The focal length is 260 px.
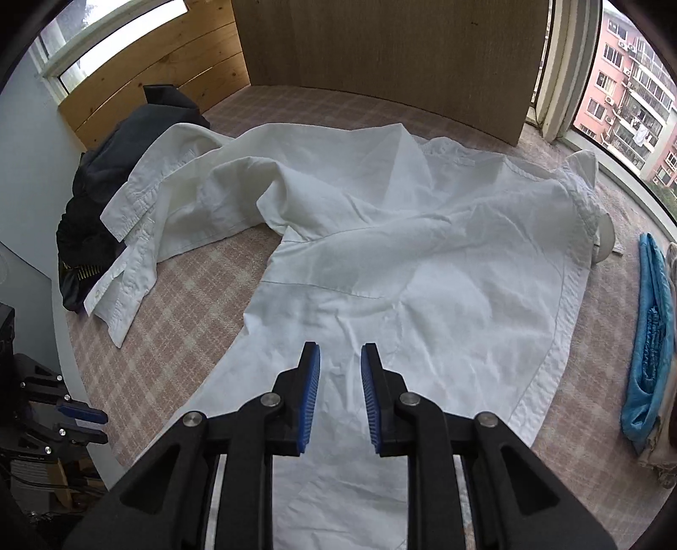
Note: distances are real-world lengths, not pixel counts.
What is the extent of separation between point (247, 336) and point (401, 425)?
0.457ft

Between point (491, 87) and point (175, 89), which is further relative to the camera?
point (175, 89)

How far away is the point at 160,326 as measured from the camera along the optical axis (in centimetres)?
20.0

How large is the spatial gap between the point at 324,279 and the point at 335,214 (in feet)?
0.145

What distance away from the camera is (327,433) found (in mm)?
140

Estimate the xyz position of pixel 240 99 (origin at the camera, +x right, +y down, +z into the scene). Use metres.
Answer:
(-0.187, -0.344, 0.376)

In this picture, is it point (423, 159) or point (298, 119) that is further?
point (298, 119)

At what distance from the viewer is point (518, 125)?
0.689 ft

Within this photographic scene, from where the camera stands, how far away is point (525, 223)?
16.3 cm

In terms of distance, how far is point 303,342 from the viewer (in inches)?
6.64

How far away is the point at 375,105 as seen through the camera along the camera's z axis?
0.954 ft

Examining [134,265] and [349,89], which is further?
[349,89]

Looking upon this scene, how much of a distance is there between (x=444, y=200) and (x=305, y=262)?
4.91 inches

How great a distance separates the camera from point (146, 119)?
0.693 ft

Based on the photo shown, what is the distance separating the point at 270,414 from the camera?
6.9 cm

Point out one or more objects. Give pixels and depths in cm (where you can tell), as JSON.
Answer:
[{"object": "wooden panel", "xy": [381, 50]}, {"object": "shirt", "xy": [423, 262], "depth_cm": 17.1}, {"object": "blue folded garment", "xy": [647, 347]}]

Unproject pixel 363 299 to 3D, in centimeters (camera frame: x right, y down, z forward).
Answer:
(1.5, 1.1, 16.9)

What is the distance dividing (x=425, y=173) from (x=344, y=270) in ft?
0.408
